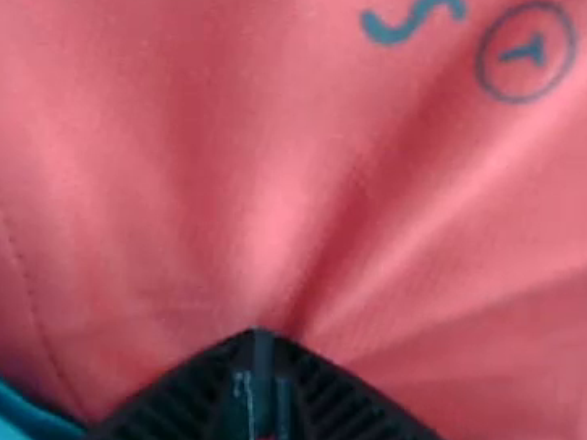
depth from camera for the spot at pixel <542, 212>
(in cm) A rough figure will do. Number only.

12

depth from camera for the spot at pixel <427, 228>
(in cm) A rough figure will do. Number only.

12

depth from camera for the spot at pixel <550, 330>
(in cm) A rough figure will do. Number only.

13

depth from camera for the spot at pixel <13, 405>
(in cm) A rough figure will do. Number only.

12

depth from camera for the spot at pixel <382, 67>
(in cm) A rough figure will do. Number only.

11

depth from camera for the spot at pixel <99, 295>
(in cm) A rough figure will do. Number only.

12

